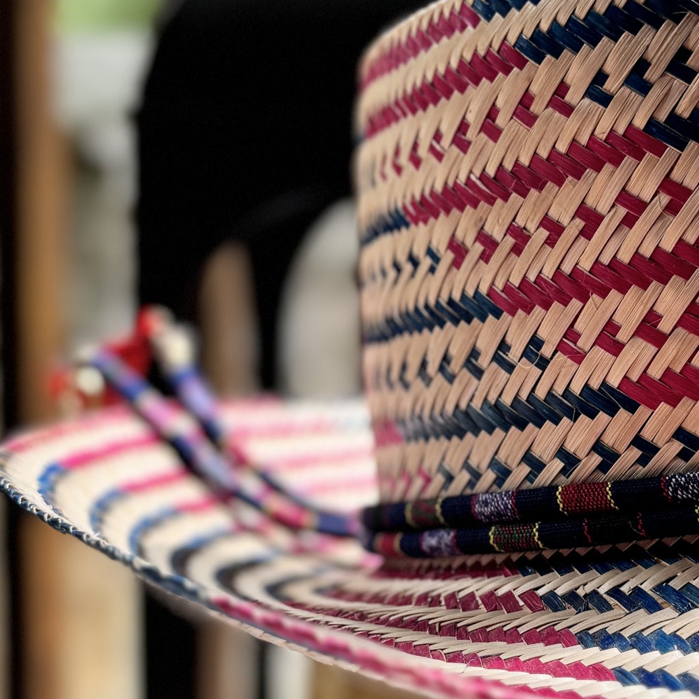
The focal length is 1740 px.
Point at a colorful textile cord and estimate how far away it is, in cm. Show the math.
Position in the image: (202, 422)
Opposite edges: (118, 342), (333, 536)
Size in the image = √((333 - 118)² + (536 - 342)²) = 290 px
Actual size ≈ 6.6 cm
Distance from the camera = focal length · actual size / size in the image = 1740 · 6.6 / 290 = 39.6 cm
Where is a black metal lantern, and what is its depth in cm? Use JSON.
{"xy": [264, 173], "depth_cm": 45.4}
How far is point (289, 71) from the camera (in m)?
0.446
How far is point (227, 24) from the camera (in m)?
0.450
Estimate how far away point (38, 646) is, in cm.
65.7
